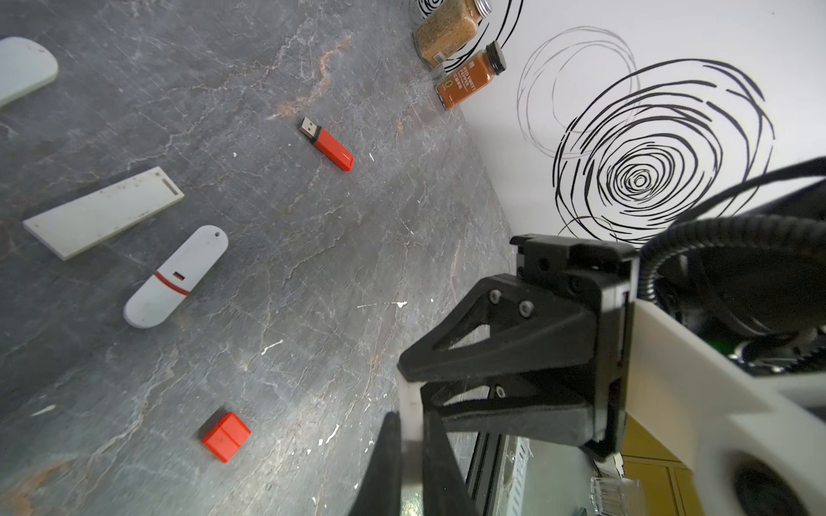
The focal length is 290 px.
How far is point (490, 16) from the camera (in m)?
0.529
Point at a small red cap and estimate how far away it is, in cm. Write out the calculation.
Location: (230, 432)
Edges: (215, 425), (239, 447)
Apparent size = sqrt((239 - 215)^2 + (447 - 425)^2) = 33 px
Actual size ≈ 1.7 cm
Distance from the camera = focal length * actual size / apparent size = 290 * 1.7 / 33 = 14.9 cm
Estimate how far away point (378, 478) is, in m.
0.066
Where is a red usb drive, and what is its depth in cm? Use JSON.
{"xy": [319, 136], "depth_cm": 24.9}
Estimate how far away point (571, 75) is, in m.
0.521
